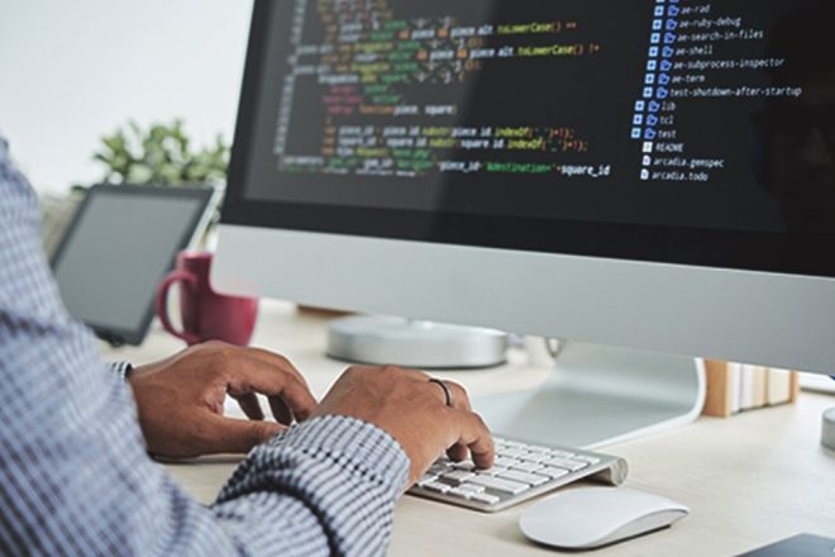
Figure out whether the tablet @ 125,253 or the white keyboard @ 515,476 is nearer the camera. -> Should be the white keyboard.
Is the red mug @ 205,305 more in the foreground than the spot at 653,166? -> no
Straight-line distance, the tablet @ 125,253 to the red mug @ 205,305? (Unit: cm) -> Just about 20.7 centimetres.
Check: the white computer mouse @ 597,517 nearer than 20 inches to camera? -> no
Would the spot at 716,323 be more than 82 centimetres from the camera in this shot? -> yes
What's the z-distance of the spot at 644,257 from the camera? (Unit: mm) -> About 1255 millimetres from the camera.
